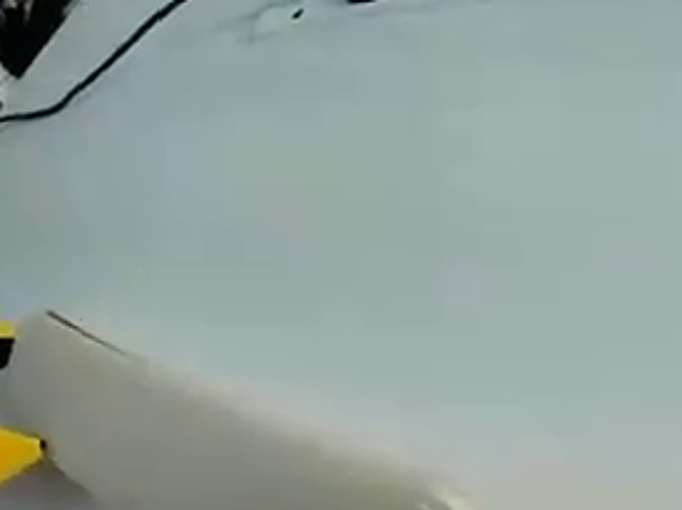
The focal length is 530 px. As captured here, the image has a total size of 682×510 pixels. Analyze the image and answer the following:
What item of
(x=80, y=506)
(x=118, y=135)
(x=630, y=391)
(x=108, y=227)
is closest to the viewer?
(x=630, y=391)

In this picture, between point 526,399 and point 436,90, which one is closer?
point 526,399

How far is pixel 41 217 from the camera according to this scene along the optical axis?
0.354 meters

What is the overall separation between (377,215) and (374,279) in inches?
1.22

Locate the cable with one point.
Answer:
(148, 21)

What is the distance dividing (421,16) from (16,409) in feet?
0.998

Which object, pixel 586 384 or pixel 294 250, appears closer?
pixel 586 384

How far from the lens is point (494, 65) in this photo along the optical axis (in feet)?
0.798

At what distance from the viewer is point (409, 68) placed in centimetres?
26.5

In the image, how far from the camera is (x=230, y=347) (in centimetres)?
21.7

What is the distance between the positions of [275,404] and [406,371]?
0.174 ft

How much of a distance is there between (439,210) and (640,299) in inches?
3.42

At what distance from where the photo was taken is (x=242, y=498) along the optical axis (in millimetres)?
141

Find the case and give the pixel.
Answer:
(237, 459)

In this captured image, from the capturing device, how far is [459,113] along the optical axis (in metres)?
0.234

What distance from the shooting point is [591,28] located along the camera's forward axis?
0.771 ft

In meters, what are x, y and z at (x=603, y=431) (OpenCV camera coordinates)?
(0.081, 0.055, 0.142)

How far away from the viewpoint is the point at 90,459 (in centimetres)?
18.3

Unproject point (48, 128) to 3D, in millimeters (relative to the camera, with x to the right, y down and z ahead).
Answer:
(-283, -125, 439)
